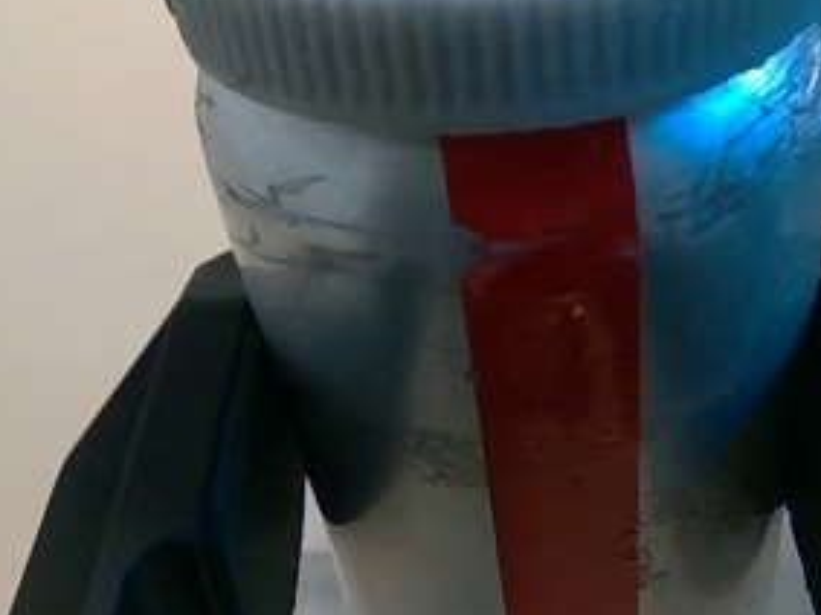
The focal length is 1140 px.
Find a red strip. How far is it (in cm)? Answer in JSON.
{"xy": [549, 195], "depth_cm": 8.1}
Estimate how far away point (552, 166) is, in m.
0.080
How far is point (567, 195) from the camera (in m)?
0.081
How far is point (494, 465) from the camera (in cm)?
9.7
